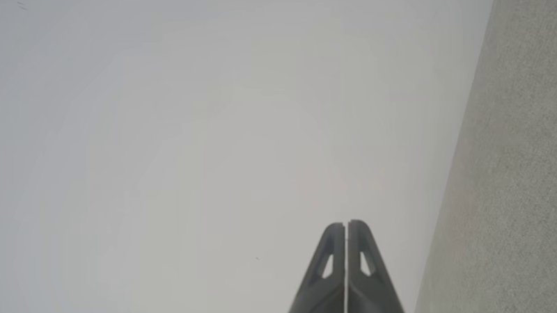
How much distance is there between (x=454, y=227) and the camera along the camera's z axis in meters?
0.350

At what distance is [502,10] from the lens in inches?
11.24

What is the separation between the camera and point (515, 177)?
0.740 ft

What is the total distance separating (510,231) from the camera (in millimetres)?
226

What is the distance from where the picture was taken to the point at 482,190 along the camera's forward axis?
0.930ft

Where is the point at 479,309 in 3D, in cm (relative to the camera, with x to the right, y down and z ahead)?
(17.7, 13.6, 27.1)

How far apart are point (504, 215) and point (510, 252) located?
29 mm

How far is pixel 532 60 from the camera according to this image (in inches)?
8.49

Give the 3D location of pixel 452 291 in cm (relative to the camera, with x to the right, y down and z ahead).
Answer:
(18.9, 14.9, 34.1)

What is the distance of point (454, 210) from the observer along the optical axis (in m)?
0.356

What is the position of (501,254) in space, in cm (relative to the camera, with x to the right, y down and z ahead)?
(17.2, 7.6, 23.6)

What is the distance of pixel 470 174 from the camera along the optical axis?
31.7 centimetres

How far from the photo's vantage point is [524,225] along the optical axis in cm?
20.7
